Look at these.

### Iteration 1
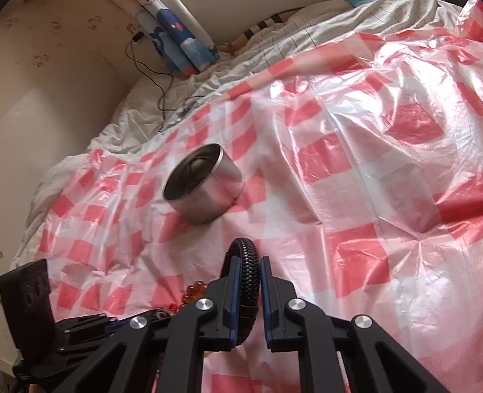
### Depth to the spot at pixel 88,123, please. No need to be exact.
~83 centimeters


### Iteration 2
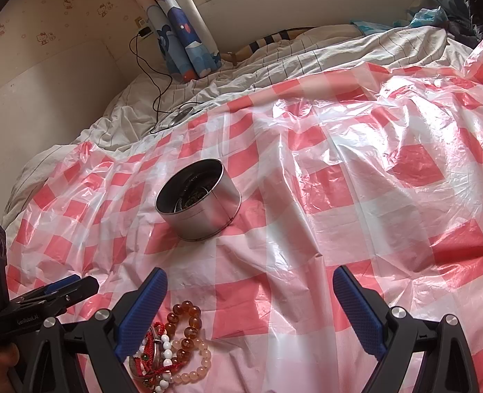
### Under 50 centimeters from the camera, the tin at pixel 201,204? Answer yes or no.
yes


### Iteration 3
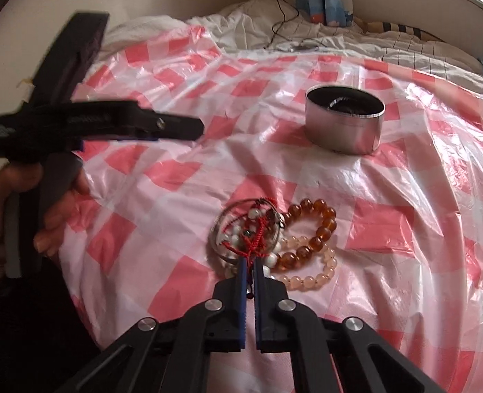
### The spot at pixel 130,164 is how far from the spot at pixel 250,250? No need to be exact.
~23 centimeters


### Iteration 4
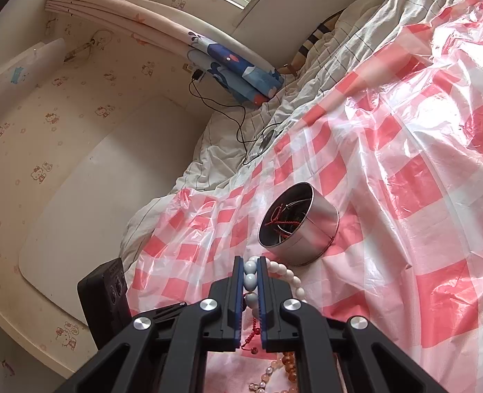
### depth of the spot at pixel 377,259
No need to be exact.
~15 centimeters

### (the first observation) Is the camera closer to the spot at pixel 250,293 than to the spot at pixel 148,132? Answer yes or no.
yes

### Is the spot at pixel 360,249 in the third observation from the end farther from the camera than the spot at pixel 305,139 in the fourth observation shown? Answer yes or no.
no

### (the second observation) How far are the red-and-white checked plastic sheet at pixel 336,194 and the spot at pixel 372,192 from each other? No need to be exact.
~4 centimeters

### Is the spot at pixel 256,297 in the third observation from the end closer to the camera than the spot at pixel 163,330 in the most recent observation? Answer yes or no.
no

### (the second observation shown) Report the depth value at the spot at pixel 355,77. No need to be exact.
~33 centimeters

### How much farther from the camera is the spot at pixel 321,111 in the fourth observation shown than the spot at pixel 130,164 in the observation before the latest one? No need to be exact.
13 centimeters

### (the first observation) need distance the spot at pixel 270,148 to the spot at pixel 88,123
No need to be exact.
~105 centimeters

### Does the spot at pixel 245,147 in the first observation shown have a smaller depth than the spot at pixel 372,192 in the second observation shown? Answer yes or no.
no

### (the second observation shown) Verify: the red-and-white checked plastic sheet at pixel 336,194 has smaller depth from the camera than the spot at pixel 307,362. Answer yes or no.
no

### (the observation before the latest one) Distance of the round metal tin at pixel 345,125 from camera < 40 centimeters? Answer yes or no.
yes

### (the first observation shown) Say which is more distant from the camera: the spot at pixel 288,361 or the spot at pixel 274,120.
the spot at pixel 274,120

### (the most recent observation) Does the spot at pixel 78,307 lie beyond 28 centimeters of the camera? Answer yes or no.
yes

